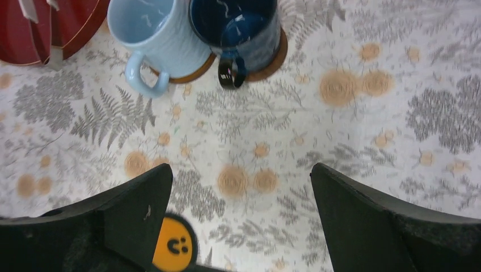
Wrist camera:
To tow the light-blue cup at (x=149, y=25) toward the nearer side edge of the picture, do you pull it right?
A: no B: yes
A
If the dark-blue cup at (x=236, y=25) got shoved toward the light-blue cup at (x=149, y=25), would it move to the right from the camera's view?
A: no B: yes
A
